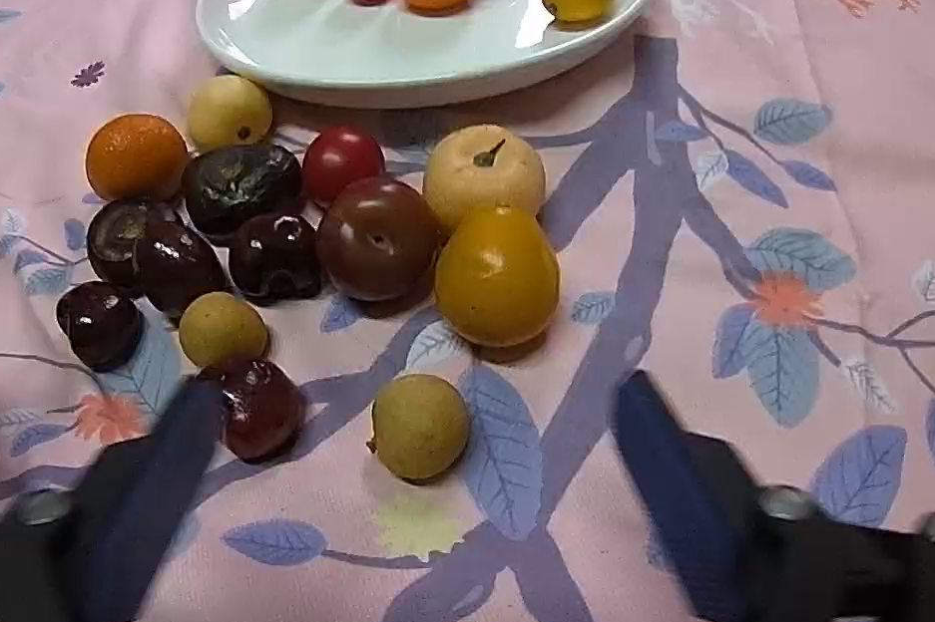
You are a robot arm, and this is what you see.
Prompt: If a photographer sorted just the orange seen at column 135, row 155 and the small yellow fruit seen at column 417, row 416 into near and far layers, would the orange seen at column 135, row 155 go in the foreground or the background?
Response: The background

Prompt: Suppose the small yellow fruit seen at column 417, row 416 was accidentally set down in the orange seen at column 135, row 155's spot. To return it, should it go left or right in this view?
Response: Right

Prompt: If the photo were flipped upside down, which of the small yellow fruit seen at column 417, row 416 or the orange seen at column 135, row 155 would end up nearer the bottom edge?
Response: The orange

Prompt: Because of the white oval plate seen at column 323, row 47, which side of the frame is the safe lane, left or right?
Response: Right

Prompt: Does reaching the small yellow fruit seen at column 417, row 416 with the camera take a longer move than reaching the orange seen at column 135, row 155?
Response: No

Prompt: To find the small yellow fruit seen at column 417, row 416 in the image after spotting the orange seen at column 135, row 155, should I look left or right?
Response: Right

